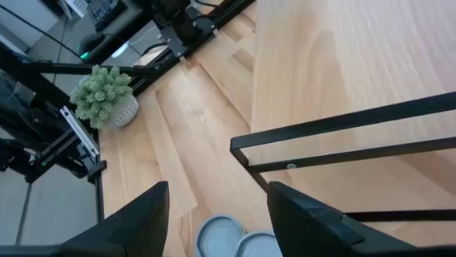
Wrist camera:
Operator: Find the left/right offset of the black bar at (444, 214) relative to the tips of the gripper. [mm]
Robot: Right: 229 millimetres.
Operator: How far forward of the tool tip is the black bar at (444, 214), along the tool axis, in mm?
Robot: Approximately 117 millimetres.
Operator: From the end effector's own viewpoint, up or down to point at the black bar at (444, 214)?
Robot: Down.
